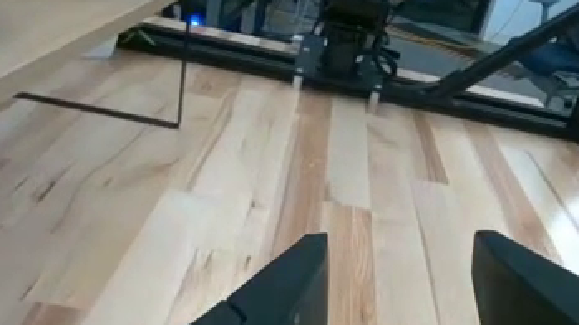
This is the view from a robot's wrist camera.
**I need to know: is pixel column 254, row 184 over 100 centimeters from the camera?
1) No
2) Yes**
1

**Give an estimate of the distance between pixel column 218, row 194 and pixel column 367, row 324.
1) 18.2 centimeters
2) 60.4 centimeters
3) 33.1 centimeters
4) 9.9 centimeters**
1

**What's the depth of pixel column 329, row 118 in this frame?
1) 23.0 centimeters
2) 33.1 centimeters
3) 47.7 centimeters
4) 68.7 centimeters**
4

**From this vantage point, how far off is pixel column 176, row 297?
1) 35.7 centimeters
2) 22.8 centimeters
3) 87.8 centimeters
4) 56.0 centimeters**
1

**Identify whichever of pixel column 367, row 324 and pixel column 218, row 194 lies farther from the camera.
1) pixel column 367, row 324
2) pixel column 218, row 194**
2

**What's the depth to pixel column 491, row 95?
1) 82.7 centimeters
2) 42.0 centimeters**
1

